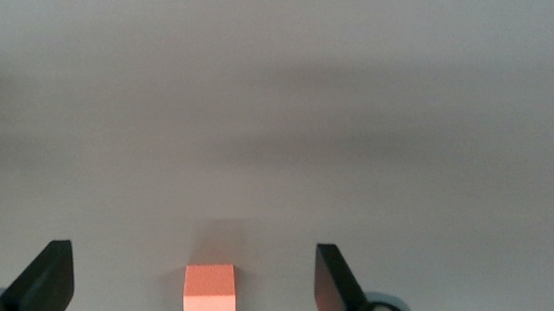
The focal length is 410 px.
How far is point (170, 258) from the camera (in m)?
0.522
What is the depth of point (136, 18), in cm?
44.5
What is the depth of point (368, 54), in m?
0.464
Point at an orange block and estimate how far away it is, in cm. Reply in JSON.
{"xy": [209, 299], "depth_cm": 47.3}
